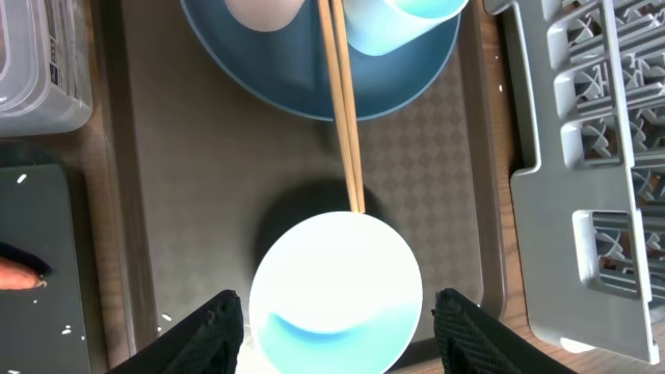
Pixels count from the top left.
In pixel coordinates where y counts downward from the top row, which of the light blue cup at (387, 22) or the small orange carrot at (19, 278) has the larger y value? Answer: the small orange carrot
Would choosing the light blue cup at (387, 22) be an error if the request was for whichever of the light blue cup at (387, 22) and the small orange carrot at (19, 278) is further left in the image? Answer: yes
Cutting the photo along a vertical line between the small orange carrot at (19, 278) and the light blue cup at (387, 22), which half, left or right, would the small orange carrot at (19, 278) end up in? Answer: left
